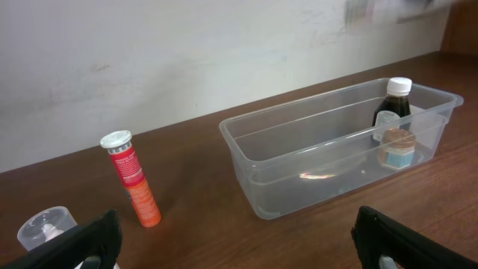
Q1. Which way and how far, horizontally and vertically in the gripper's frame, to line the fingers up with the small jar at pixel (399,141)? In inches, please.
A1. 8.6in right; 3.1in down

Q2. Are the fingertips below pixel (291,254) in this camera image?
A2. no

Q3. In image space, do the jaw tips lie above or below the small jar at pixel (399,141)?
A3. below

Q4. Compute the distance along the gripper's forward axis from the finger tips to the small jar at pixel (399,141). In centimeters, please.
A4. roughly 22.0cm

